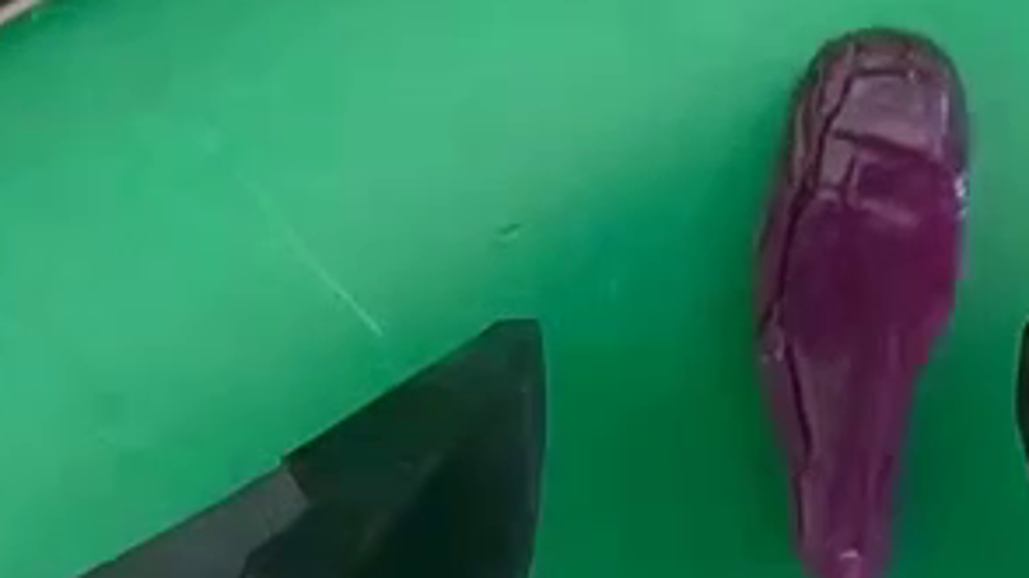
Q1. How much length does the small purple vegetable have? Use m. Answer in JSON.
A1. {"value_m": 0.053}

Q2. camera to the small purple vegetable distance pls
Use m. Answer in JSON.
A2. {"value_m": 0.112}

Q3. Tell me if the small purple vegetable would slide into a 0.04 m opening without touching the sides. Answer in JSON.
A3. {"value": true}

